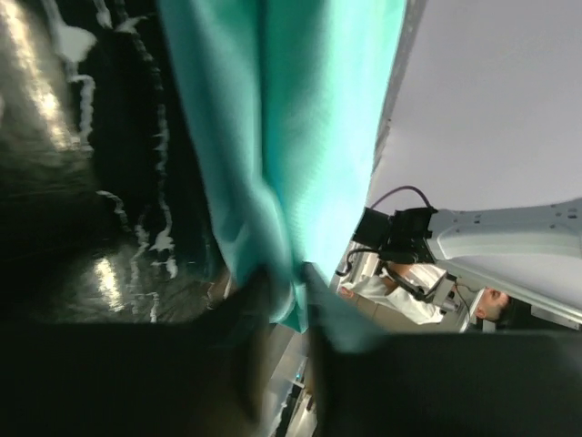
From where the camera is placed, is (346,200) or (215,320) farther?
(346,200)

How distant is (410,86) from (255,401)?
76.3cm

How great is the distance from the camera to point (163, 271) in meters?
0.13

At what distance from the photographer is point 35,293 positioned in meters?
0.08

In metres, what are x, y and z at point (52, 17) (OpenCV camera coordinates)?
(-0.045, -0.038, 0.066)

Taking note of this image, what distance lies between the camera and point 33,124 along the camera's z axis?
0.228 feet

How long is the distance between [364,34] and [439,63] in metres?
0.62

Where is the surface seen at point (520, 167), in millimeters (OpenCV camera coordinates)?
(465, -111, 715)

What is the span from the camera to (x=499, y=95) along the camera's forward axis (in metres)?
0.66

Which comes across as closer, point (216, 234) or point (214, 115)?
point (214, 115)

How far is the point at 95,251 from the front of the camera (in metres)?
0.10

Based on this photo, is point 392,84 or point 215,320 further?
point 392,84

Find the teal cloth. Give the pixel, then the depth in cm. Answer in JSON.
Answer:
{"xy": [291, 119], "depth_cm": 11.7}

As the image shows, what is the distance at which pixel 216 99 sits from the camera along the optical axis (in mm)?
102

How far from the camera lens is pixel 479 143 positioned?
2.394 ft

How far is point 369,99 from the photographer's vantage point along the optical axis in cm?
17.9

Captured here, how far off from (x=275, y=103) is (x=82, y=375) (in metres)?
0.10

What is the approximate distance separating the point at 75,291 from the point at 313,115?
8.9 centimetres
